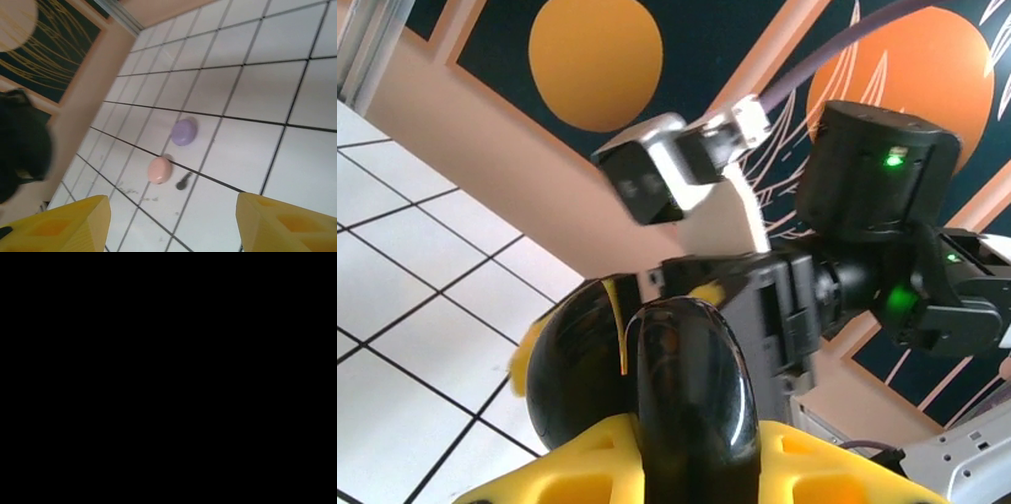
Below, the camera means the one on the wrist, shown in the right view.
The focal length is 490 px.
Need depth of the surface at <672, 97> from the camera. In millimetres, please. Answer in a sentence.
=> It's about 646 mm away.
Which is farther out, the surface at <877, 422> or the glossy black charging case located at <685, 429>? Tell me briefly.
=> Probably the surface at <877, 422>.
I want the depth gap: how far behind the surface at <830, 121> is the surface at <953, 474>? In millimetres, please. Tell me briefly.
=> Approximately 138 mm.
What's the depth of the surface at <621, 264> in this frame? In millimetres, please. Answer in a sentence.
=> It's about 722 mm away.
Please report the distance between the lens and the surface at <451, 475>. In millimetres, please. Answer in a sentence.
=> It's roughly 332 mm from the lens.
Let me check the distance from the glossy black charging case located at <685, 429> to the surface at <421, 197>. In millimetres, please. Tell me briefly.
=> Around 585 mm.
